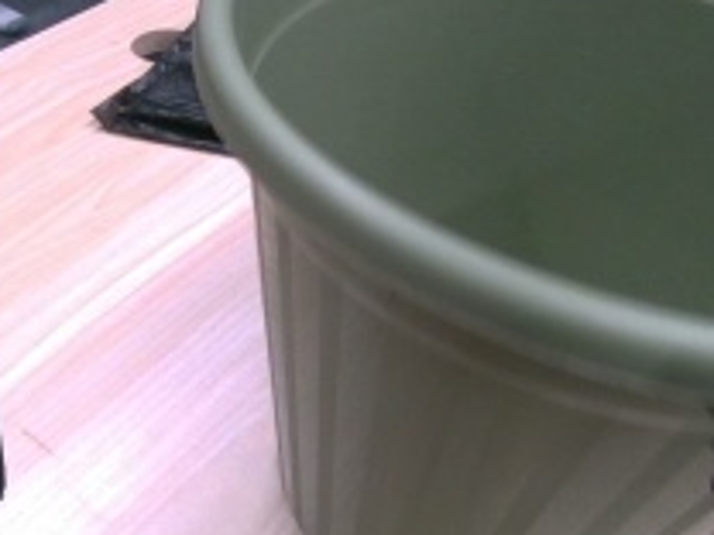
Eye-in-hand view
Point x=334, y=60 lies at roughly 25.8 centimeters from the camera.
Point x=602, y=39 and point x=259, y=392 sit about 20.0 centimeters from each other.
The distance from the camera to point x=406, y=372 is 15.5 centimeters.
